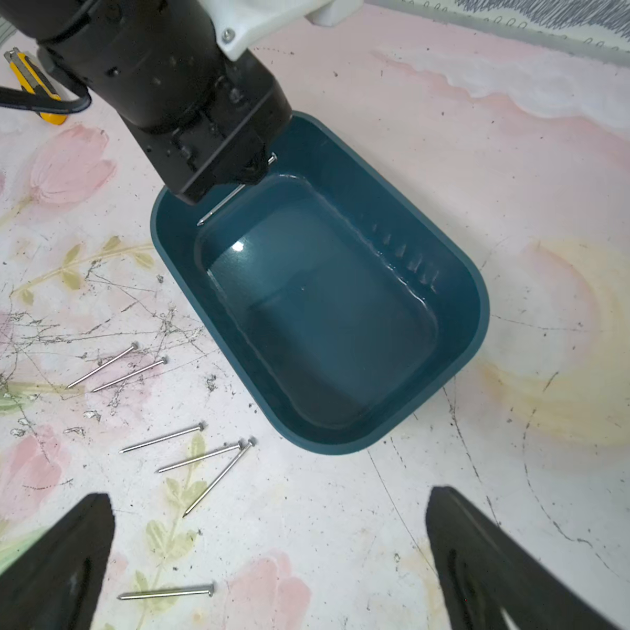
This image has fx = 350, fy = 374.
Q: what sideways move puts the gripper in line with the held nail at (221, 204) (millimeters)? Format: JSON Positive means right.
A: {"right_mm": -46}
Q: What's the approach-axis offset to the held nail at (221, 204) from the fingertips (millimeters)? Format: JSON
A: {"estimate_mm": 293}
